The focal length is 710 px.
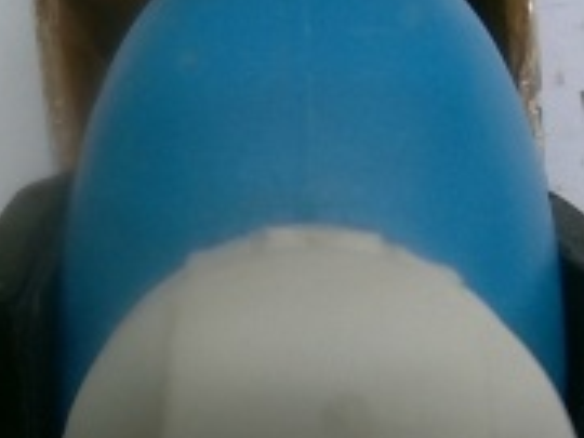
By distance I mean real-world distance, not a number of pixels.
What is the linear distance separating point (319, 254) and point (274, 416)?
15mm

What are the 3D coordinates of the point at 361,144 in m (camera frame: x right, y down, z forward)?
(0.006, -0.007, 0.068)

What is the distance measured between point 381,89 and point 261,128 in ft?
0.042

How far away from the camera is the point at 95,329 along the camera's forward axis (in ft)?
0.235

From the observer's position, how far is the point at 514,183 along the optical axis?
78mm

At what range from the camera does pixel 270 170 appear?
0.218ft

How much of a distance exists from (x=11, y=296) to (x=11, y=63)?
0.274 metres

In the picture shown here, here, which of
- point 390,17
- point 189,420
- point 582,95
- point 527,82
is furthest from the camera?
point 582,95

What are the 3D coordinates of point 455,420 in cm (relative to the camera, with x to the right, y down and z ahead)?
(1.2, 1.5, 5.4)

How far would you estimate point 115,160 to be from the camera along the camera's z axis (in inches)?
2.91

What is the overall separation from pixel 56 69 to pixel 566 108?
0.236 meters

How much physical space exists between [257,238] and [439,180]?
19mm

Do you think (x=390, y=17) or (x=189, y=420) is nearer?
(x=189, y=420)

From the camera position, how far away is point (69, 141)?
14.5 cm

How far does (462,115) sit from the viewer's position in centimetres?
7.4

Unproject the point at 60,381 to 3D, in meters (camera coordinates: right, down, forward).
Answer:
(-0.026, 0.018, 0.076)

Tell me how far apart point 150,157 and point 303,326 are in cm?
2.6

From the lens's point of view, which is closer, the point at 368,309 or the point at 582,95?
the point at 368,309

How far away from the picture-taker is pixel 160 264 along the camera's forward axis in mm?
67

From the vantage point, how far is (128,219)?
70 millimetres

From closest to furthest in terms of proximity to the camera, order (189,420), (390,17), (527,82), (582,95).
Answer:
1. (189,420)
2. (390,17)
3. (527,82)
4. (582,95)

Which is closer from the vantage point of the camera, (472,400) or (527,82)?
(472,400)

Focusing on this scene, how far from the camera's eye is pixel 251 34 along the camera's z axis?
72 mm
